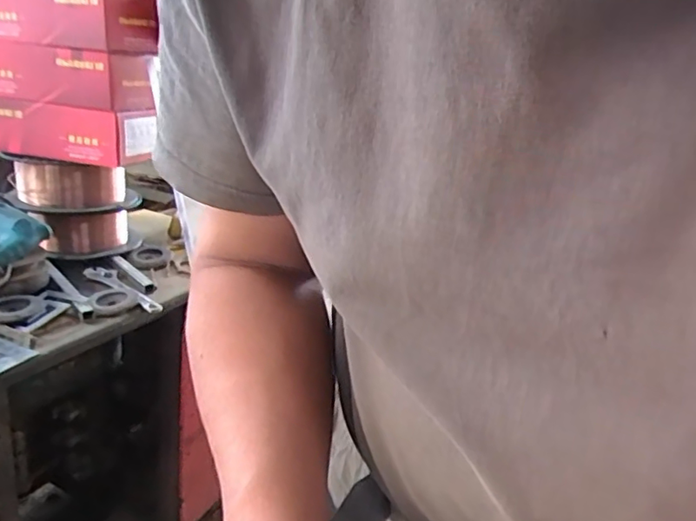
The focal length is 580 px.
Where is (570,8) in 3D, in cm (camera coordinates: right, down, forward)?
(6.7, -7.6, 17.2)

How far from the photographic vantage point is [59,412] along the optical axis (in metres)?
1.303

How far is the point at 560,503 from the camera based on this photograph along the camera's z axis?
0.250 metres

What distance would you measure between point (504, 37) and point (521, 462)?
17.4cm

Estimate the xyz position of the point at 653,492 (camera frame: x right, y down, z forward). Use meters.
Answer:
(0.124, 0.094, 0.236)

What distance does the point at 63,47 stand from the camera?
3.730 ft

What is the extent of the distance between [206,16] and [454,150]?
0.461 feet

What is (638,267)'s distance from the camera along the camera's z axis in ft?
0.647

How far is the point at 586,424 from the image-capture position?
9.32 inches

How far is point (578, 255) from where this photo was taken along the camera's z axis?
0.672 feet

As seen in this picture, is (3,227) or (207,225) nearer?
(207,225)

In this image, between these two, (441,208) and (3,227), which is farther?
(3,227)

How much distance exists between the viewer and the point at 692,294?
0.193 meters

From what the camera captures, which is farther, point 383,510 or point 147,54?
point 147,54

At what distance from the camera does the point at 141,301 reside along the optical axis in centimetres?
108.1

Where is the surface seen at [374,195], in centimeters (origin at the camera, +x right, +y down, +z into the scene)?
(1.1, -2.7, 24.0)

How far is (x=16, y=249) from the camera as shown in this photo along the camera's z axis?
1.074 meters

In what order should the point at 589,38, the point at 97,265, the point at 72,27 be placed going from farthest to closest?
1. the point at 97,265
2. the point at 72,27
3. the point at 589,38

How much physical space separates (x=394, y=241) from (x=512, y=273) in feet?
0.162

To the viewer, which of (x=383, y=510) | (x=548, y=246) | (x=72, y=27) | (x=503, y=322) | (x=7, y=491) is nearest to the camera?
(x=548, y=246)

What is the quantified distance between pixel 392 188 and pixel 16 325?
0.937 metres

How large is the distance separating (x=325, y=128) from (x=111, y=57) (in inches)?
41.83

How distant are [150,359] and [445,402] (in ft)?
4.024
